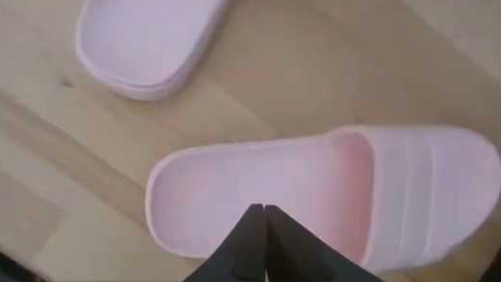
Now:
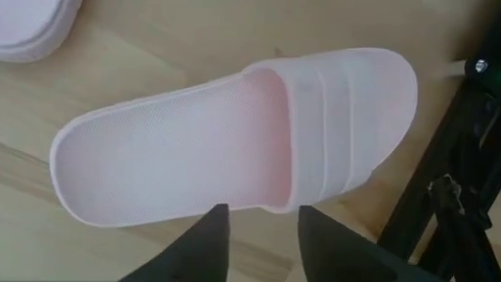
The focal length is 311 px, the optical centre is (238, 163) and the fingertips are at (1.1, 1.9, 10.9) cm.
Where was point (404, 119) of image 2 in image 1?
[487, 200]
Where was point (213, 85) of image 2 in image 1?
[300, 141]
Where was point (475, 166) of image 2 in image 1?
out of view
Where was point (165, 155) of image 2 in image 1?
[248, 197]
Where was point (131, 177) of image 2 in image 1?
[214, 211]
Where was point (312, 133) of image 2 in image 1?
[394, 198]
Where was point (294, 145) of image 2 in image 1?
[375, 207]
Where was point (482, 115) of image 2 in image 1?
out of view
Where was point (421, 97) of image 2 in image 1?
out of view
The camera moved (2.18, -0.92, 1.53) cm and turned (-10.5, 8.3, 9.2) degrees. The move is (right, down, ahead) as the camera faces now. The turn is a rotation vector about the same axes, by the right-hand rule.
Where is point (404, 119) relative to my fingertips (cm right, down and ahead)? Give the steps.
Same point in image 1: (487, 200)
Lens distortion: small, but there's too little parallax to triangulate reliably
Depth by eye ≈ 23.1 cm
Right of the camera ≈ 12.5 cm
Down from the camera ≈ -3.2 cm
Offset = (right, down, depth) − fingertips = (12.5, -3.2, 23.1) − (1.1, 1.9, 10.9) = (11.4, -5.1, 12.2) cm
Between the fingers? no
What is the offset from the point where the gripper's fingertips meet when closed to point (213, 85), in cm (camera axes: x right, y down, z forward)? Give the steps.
Same point in image 1: (300, 141)
Lens distortion: small
Without the rotation = (300, 141) rotated by (10.5, -8.3, -9.2) degrees = (246, 77)
Shift in x = 246 − 213 = 33 px
Pixels from centre = 246 − 238 = 8 px
Depth = (focal length × move right − pixels from centre × move ahead) / shift = (311 × 2.18 − 8 × 1.53) / 33 = (677.98 − 12.24) / 33 = 665.74 / 33 = 20.2 cm
Right of the camera = (x − centre x) × depth / focal length = (213 − 238) × 20.2 / 311 = -1.6 cm
Down from the camera = (y − centre y) × depth / focal length = (85 − 163) × 20.2 / 311 = -5.1 cm
Offset = (right, down, depth) − fingertips = (-1.6, -5.1, 20.2) − (1.1, 1.9, 10.9) = (-2.7, -7.0, 9.3) cm
Between the fingers? no
